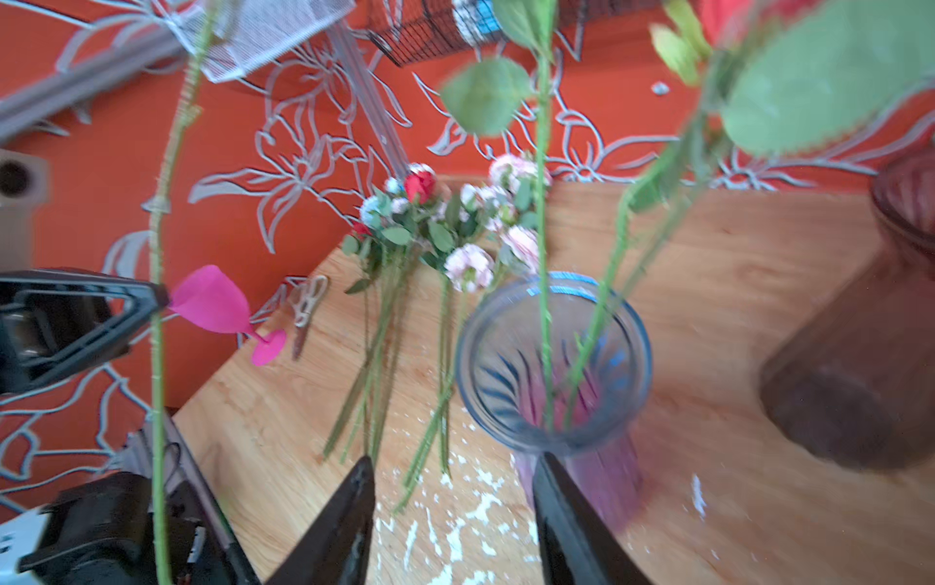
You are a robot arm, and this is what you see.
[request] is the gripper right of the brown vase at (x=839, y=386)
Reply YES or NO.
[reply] NO
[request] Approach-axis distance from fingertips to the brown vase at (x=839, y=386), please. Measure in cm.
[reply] 11.7
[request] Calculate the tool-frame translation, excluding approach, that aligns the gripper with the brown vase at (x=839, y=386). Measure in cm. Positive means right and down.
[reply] (27.0, 7.6)
